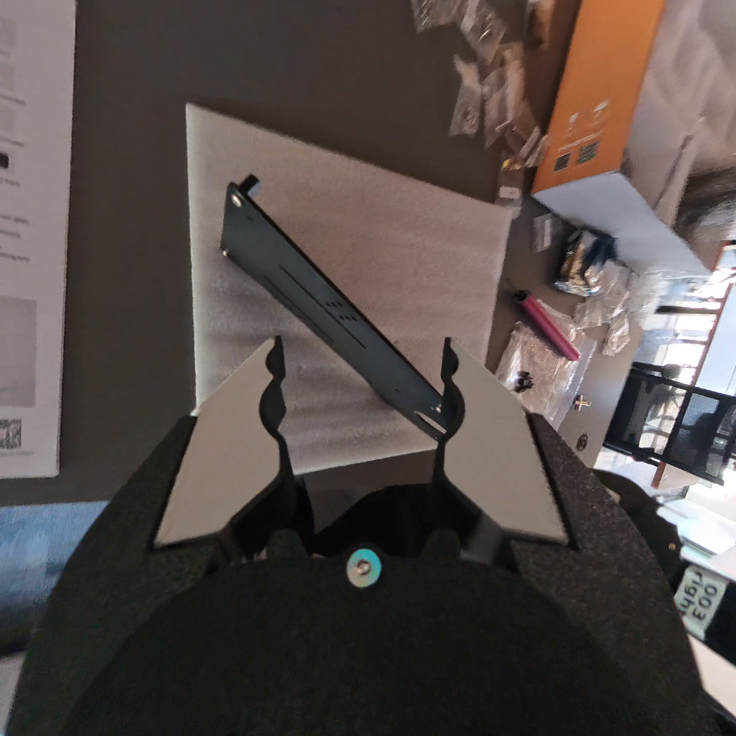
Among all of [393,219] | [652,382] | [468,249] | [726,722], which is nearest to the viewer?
[726,722]

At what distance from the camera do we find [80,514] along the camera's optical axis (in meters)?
1.146

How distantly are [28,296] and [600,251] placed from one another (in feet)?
1.843

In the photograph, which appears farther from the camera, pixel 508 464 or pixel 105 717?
pixel 508 464

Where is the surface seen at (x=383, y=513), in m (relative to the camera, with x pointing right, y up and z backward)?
(0.018, -0.168, -0.357)

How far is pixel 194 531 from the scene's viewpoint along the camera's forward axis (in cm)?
6.0

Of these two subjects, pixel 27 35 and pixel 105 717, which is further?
pixel 27 35

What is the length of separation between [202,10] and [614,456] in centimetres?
427.2

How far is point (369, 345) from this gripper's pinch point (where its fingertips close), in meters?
0.019

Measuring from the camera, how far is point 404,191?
0.283m

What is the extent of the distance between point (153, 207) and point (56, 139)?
52 mm

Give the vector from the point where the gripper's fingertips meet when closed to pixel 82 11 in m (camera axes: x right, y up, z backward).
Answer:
(-0.158, 0.183, -0.019)

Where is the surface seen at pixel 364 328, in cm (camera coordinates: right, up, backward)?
(-0.2, 1.9, -15.1)

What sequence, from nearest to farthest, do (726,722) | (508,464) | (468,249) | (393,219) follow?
1. (508,464)
2. (726,722)
3. (393,219)
4. (468,249)

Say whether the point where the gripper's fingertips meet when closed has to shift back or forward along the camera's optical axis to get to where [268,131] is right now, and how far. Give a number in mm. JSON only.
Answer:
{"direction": "forward", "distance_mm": 70}

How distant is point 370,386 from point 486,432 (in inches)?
9.11

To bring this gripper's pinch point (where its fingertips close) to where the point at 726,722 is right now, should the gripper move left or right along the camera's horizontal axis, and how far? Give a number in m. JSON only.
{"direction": "right", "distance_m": 0.188}

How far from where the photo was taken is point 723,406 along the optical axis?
1508 millimetres

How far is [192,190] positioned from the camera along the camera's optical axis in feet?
0.689

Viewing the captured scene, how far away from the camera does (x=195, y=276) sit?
0.221 metres

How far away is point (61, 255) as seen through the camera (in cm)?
18.9

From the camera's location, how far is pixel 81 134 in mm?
182

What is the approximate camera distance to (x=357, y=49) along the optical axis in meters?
0.240

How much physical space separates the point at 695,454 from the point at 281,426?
2277mm

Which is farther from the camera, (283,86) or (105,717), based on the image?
(283,86)

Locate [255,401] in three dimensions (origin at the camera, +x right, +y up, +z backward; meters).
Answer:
(-0.034, -0.010, -0.094)

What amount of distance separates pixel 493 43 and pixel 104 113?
1.096 ft
